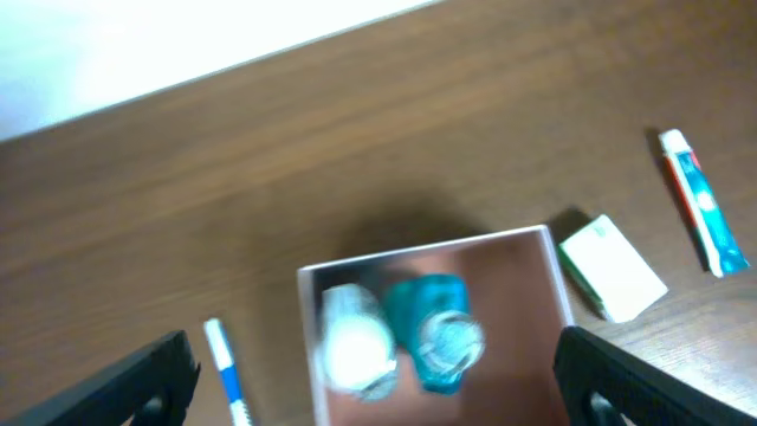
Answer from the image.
Question: For this frame, decide whether the end effector is aligned with the teal Listerine mouthwash bottle located at 438,331 to within 4 centimetres. Yes or no?
Answer: no

Question: Check: the toothbrush located at 214,329 lies to the left of the end effector? Yes or no?
Answer: yes

Question: In gripper-forward terms, how far away is the toothbrush located at 214,329 from the tips?
Answer: Roughly 21.3 centimetres.

Question: Along the direction of approach, how far does the teal Listerine mouthwash bottle located at 438,331 lie ahead of the tips?
Answer: Approx. 9.1 centimetres.

